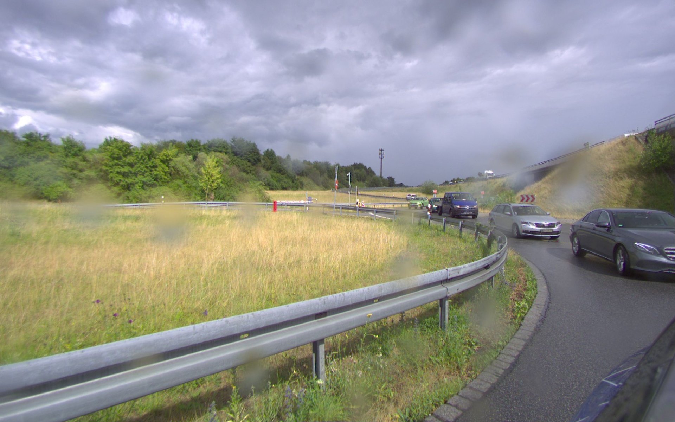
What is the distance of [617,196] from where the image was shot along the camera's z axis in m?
24.0

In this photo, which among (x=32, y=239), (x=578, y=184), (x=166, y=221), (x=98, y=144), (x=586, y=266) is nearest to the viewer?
(x=586, y=266)

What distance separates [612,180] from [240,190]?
45.5m

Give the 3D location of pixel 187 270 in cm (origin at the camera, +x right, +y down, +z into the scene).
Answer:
(-358, 151, 859)

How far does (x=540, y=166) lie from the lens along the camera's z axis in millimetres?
64094

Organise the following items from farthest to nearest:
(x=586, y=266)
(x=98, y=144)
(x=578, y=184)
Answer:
(x=98, y=144) > (x=578, y=184) > (x=586, y=266)

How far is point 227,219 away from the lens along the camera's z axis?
26.3m

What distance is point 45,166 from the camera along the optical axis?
1844 inches

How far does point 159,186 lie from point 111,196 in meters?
6.28

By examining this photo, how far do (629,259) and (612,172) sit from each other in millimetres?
23911

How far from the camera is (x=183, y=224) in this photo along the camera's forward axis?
22.6 m

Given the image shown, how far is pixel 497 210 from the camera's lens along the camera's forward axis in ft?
57.9

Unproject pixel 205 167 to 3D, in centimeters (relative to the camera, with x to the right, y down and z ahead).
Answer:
(-1773, -524, 4866)

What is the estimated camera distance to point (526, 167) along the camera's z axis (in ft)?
241

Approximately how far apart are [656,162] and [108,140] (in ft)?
214

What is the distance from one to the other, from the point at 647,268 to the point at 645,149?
22.8 metres

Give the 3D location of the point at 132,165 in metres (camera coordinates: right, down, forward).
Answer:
(-28.29, -5.66, 49.13)

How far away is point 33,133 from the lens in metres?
51.5

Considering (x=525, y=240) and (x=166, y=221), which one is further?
(x=166, y=221)

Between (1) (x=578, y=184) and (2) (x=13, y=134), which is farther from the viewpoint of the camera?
(2) (x=13, y=134)

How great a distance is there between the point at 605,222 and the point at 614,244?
1.97 feet

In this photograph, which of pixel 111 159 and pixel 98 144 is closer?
pixel 111 159

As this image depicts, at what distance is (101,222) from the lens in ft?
74.9
